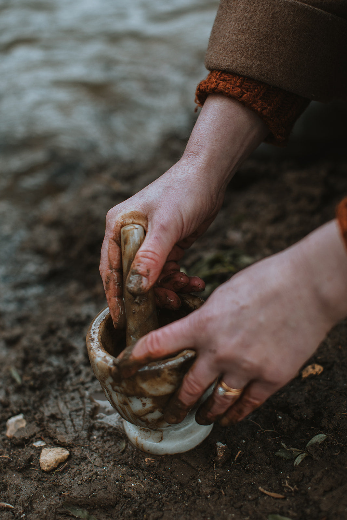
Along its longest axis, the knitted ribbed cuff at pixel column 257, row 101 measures 9.3cm.
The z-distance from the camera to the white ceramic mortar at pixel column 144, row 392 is 39.5cm.
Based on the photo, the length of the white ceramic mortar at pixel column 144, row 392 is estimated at 12.5cm.
